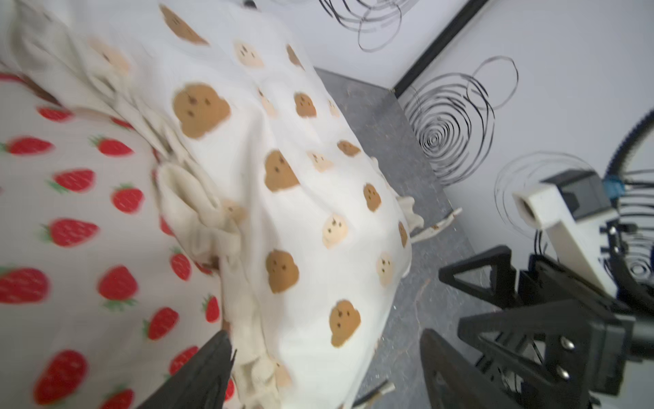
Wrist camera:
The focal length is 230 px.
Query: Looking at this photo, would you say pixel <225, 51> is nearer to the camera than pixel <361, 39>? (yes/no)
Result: Yes.
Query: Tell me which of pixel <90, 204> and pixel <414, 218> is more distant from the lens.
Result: Pixel <414, 218>.
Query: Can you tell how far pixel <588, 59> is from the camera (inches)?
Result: 18.3 inches.
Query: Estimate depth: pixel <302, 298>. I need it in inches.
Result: 7.6 inches.
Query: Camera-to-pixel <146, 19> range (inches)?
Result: 7.1 inches.
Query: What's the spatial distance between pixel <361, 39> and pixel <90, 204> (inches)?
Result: 26.2 inches.
